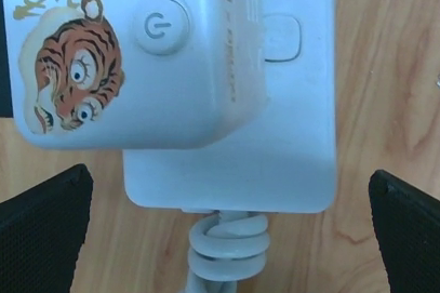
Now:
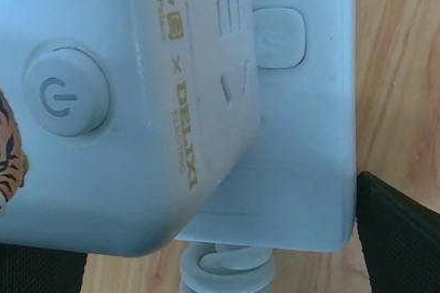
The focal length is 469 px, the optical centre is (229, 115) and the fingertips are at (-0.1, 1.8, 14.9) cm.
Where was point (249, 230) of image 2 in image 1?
[251, 193]
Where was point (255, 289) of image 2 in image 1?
[255, 251]
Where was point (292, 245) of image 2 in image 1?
[287, 208]
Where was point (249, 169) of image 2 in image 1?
[253, 140]
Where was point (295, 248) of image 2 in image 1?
[289, 210]
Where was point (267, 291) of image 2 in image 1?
[265, 256]
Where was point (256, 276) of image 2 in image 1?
[256, 241]
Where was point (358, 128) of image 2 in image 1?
[340, 109]
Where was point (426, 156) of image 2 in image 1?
[398, 131]
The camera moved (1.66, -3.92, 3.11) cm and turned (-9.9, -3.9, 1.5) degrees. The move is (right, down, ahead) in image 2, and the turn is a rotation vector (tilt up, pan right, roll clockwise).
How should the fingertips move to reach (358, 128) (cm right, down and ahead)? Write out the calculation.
In image 1: (340, 109)
Lens distortion: small
Without the rotation = (340, 109) rotated by (9.9, 3.9, -1.5) degrees = (375, 23)
Disparity in y = 23 - 128 = -105 px
Pixels from centre = 23 - 115 = -92 px
Depth = (focal length * move down - pixels from centre * move ahead) / disparity = (469 * (-3.92) - (-92) * 3.11) / (-105) = (-1838.48 - (-286.12)) / (-105) = -1552.36 / (-105) = 14.8 cm
Right of the camera = (x - centre x) * depth / focal length = (358 - 229) * 14.8 / 469 = 4.1 cm
Down from the camera = (y - centre y) * depth / focal length = (128 - 115) * 14.8 / 469 = 0.4 cm
From the fingertips = (right, down, depth) - fingertips = (4.1, 0.4, 14.8) - (-0.1, 1.8, 14.9) = (4.2, -1.4, -0.1) cm
Between the fingers? maybe
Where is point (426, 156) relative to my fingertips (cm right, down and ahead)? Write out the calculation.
In image 1: (398, 131)
Lens distortion: small
Without the rotation = (398, 131) rotated by (9.9, 3.9, -1.5) degrees = (436, 44)
Disparity in y = 44 - 156 = -112 px
Pixels from centre = 44 - 115 = -71 px
Depth = (focal length * move down - pixels from centre * move ahead) / disparity = (469 * (-3.92) - (-71) * 3.11) / (-112) = (-1838.48 - (-220.81)) / (-112) = -1617.67 / (-112) = 14.4 cm
Right of the camera = (x - centre x) * depth / focal length = (426 - 229) * 14.4 / 469 = 6.0 cm
Down from the camera = (y - centre y) * depth / focal length = (156 - 115) * 14.4 / 469 = 1.3 cm
From the fingertips = (right, down, depth) - fingertips = (6.0, 1.3, 14.4) - (-0.1, 1.8, 14.9) = (6.1, -0.5, -0.5) cm
Between the fingers? no
